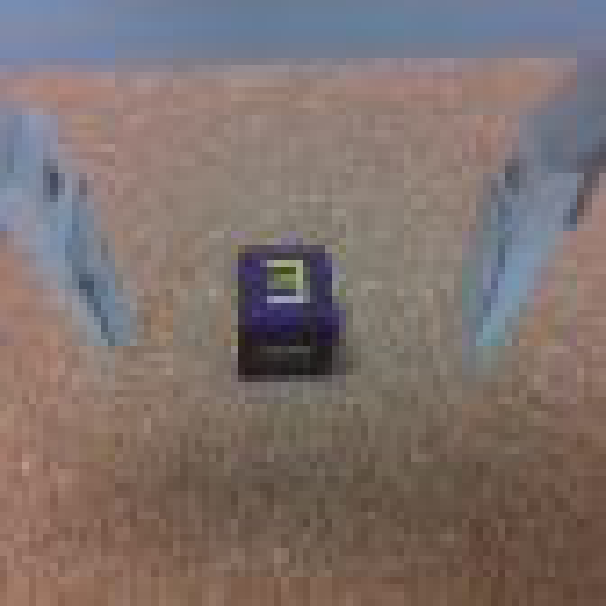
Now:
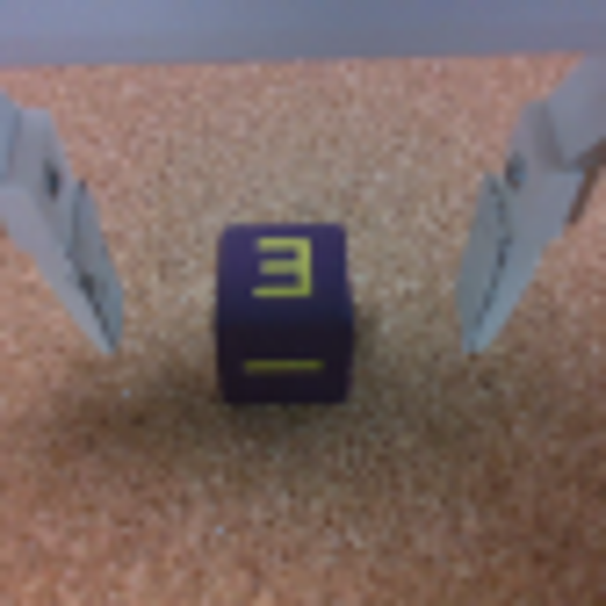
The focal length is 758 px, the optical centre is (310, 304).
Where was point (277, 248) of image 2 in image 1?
[280, 267]
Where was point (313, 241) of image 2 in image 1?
[307, 261]
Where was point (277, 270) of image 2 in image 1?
[281, 283]
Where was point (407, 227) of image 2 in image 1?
[368, 241]
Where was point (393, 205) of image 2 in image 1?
[357, 223]
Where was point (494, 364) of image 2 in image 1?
[434, 346]
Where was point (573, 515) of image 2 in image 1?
[488, 450]
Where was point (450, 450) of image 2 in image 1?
[404, 408]
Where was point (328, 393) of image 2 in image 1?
[317, 369]
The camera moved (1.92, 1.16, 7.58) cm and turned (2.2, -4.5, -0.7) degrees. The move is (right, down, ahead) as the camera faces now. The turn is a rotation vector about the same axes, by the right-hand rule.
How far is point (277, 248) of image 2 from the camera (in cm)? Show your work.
In image 1: (280, 267)
Lens distortion: small
With the camera's turn undone = (280, 267) rotated by (-2.2, 4.5, 0.7) degrees = (340, 296)
Parallax in x = 340 − 277 = 63 px
Pixels from centre = 340 − 310 = 30 px
Depth = (focal length × move right − pixels from centre × move ahead) / parallax = (758 × 1.92 − 30 × 7.58) / 63 = (1455.36 − 227.4) / 63 = 1227.96 / 63 = 19.5 cm
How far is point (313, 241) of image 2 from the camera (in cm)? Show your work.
In image 1: (307, 261)
Lens distortion: small
With the camera's turn undone = (307, 261) rotated by (-2.2, 4.5, 0.7) degrees = (367, 290)
Parallax in x = 367 − 313 = 54 px
Pixels from centre = 367 − 310 = 57 px
Depth = (focal length × move right − pixels from centre × move ahead) / parallax = (758 × 1.92 − 57 × 7.58) / 54 = (1455.36 − 432.06) / 54 = 1023.3 / 54 = 18.9 cm
